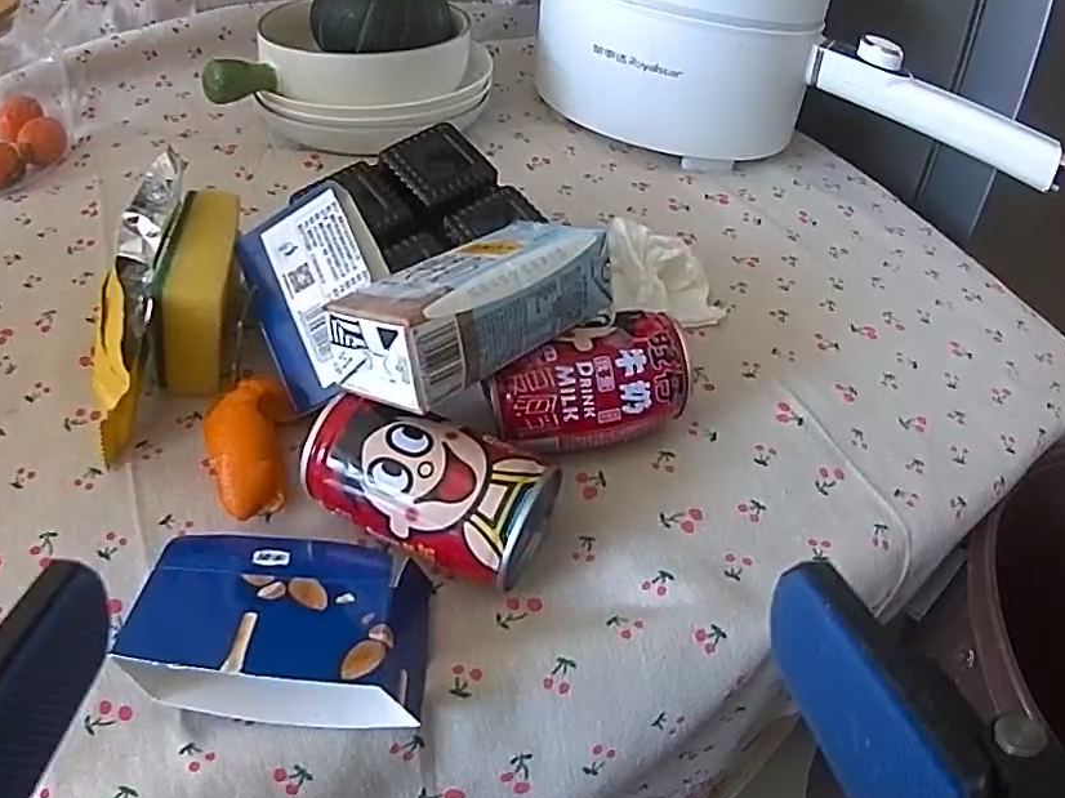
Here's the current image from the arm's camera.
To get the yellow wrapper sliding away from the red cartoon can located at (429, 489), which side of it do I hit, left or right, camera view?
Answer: right
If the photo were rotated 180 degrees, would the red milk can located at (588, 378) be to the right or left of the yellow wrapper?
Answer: left
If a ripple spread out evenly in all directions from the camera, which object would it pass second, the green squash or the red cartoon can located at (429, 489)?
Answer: the green squash
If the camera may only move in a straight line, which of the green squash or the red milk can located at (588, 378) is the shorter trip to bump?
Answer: the red milk can
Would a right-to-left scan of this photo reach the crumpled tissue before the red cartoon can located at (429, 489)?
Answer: yes
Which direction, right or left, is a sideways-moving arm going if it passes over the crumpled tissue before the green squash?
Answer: left
